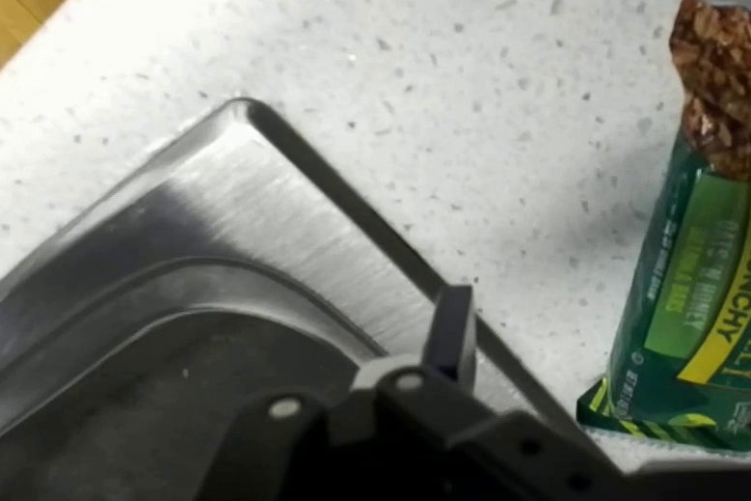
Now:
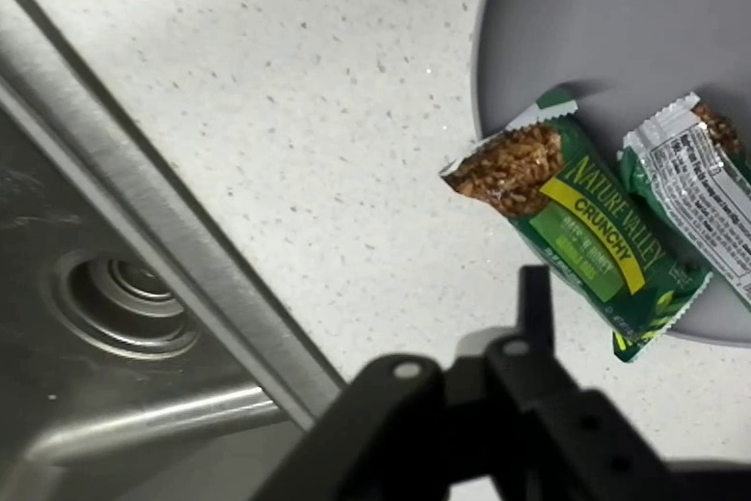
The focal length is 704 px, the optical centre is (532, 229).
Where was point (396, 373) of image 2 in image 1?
on the gripper
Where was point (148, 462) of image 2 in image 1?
out of view
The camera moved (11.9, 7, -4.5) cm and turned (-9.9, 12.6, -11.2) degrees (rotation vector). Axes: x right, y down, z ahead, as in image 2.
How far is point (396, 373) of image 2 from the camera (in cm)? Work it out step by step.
Same point in image 1: it moves with the camera, so can't triangulate
Depth ≈ 11.6 cm
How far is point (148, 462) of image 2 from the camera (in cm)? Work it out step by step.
Same point in image 1: out of view, so can't triangulate
Depth ≈ 58.5 cm
